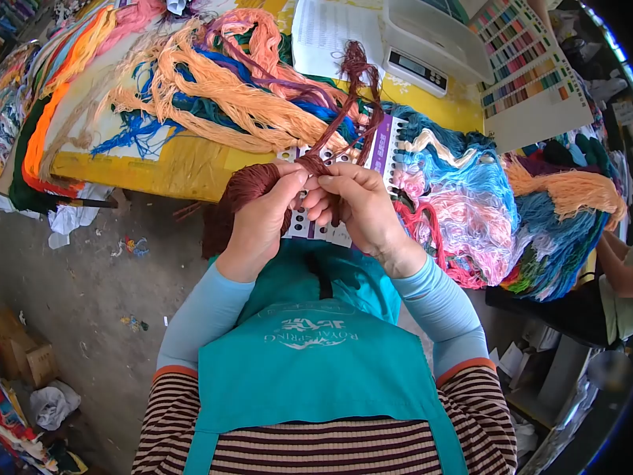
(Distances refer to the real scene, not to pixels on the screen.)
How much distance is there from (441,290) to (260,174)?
0.271 meters

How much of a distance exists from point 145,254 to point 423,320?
115.6 centimetres

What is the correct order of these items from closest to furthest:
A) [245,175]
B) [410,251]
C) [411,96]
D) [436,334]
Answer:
[245,175] → [410,251] → [436,334] → [411,96]

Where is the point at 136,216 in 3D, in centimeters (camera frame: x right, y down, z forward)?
(-86.2, -10.0, 93.7)

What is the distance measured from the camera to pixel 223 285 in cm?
27.1

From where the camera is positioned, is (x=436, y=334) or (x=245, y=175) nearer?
(x=245, y=175)

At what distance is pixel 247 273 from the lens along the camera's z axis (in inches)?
10.61

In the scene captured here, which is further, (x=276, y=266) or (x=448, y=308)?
(x=276, y=266)

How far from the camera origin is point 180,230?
38.23 inches

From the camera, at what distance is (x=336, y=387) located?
191 mm

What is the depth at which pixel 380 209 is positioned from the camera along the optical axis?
0.252 m

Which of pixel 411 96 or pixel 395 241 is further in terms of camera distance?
pixel 411 96

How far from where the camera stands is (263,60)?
357mm

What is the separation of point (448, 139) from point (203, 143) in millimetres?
449

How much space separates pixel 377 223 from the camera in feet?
0.826

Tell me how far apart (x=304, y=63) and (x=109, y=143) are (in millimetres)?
426

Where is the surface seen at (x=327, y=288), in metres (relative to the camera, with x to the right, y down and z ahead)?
(0.021, 0.093, 0.439)

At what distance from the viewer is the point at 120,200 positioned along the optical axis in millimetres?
873

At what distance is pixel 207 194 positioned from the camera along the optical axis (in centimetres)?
36.8

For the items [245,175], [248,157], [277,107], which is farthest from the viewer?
[248,157]

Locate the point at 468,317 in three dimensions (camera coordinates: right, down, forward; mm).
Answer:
(232, 120, 301)

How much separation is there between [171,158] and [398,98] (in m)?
0.452

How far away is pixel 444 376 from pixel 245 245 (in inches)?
11.56
